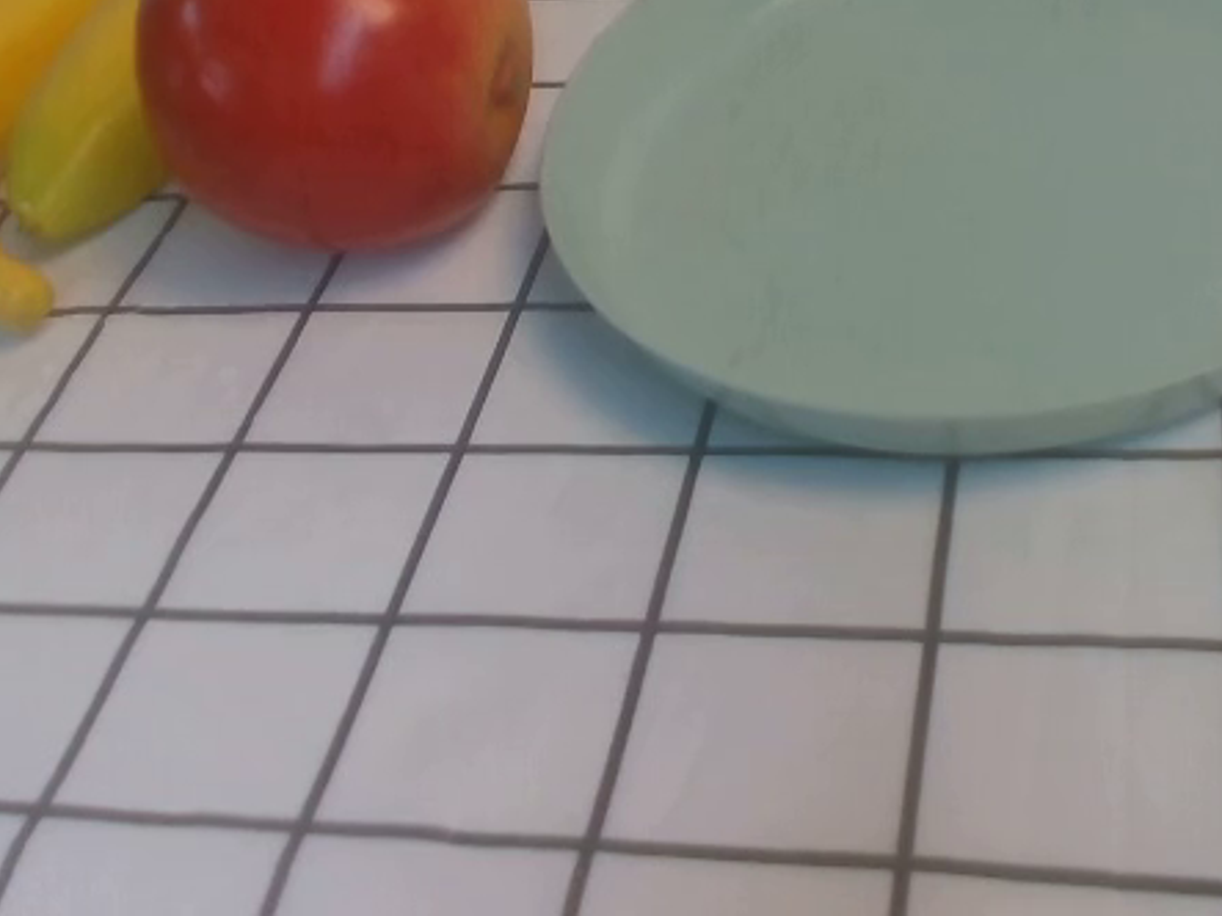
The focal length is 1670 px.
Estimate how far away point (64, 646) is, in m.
0.313
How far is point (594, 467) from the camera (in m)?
0.322
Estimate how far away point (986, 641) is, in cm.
27.6
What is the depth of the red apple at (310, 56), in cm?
34.5
